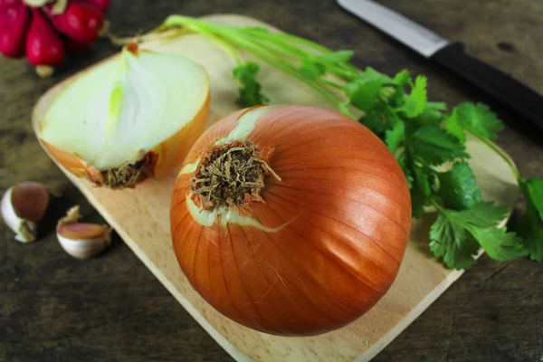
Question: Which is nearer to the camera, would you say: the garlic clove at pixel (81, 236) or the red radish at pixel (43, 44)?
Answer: The garlic clove.

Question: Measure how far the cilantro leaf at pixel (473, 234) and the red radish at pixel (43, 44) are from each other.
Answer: Approximately 0.243 m.

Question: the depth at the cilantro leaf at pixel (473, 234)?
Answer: Approximately 0.262 m.

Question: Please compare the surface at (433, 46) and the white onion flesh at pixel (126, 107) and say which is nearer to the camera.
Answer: The white onion flesh at pixel (126, 107).

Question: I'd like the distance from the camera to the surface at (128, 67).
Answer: Approximately 0.307 m.

